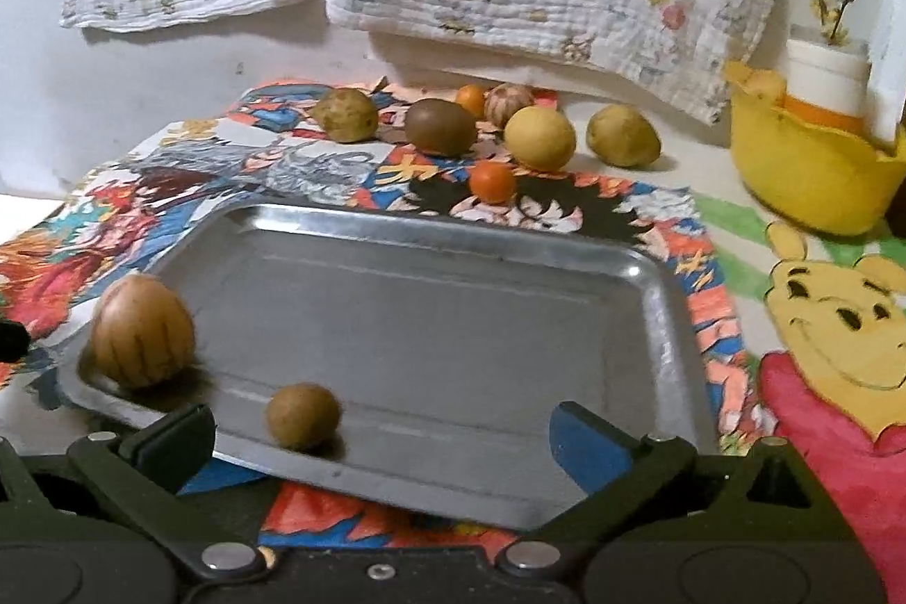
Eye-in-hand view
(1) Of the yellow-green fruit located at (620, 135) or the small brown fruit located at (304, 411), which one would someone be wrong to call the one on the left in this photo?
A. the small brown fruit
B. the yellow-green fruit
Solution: B
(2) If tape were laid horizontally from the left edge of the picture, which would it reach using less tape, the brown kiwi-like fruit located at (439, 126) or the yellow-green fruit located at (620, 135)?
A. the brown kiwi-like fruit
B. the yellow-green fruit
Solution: A
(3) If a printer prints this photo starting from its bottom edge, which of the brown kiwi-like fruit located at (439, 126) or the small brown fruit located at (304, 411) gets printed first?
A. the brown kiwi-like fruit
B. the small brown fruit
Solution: B
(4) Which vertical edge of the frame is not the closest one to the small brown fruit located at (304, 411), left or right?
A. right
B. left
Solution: A
